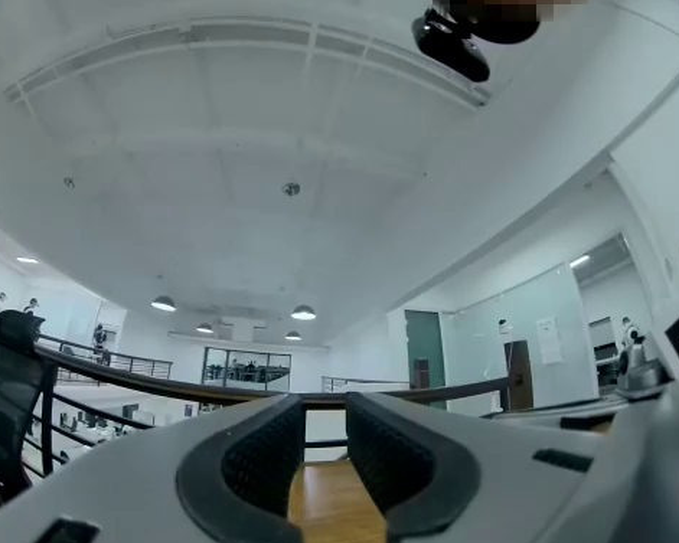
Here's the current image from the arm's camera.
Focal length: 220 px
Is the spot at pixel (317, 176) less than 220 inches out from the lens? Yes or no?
Yes
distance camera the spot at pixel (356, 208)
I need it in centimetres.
332.1 centimetres
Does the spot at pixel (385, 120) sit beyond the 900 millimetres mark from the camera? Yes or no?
Yes
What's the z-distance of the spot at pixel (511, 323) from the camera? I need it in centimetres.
321.5 centimetres
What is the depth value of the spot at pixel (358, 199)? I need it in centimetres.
318.0 centimetres
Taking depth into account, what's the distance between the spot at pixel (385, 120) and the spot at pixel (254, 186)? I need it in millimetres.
1894 millimetres
